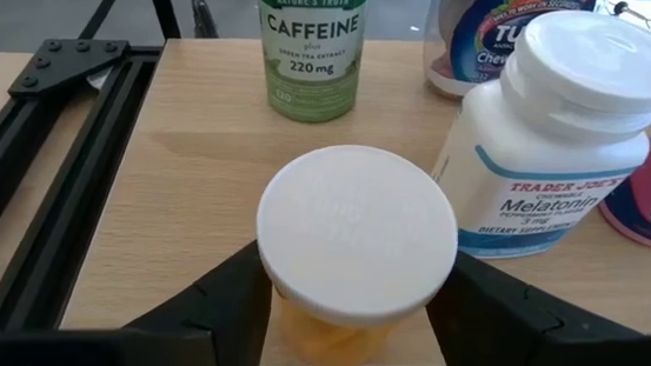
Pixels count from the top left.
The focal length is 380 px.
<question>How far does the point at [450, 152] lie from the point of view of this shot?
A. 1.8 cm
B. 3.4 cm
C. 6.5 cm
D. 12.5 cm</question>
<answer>D</answer>
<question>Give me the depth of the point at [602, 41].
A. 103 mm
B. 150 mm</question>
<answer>A</answer>
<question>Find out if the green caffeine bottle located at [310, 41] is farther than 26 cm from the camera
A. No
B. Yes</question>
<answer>A</answer>
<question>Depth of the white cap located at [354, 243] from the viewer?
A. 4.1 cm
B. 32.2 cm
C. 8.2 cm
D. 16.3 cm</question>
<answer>C</answer>
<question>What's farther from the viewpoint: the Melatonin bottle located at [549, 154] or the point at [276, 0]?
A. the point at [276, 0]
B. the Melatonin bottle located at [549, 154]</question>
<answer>A</answer>
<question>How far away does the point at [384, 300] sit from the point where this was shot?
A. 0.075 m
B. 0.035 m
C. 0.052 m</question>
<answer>A</answer>
